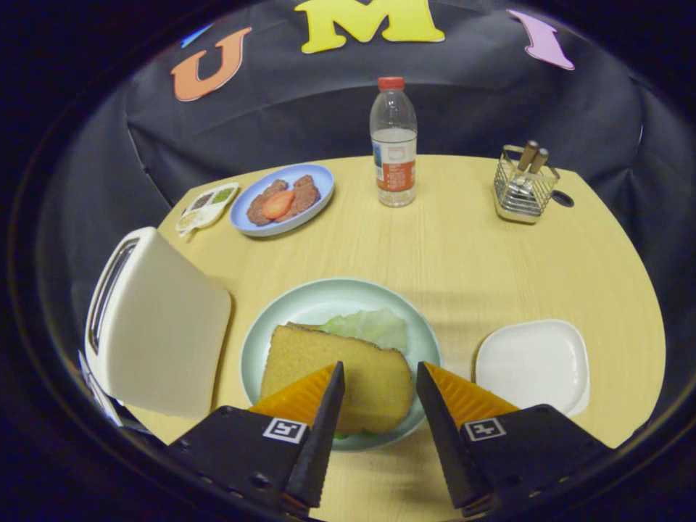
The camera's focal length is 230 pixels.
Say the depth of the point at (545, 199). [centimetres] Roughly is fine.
24 centimetres
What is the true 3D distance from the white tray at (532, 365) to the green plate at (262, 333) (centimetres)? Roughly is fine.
30 centimetres
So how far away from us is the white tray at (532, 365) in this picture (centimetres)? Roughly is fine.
16 centimetres
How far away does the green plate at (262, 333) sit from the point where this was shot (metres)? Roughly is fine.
0.24 metres
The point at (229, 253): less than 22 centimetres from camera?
No
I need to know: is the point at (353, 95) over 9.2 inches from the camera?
Yes
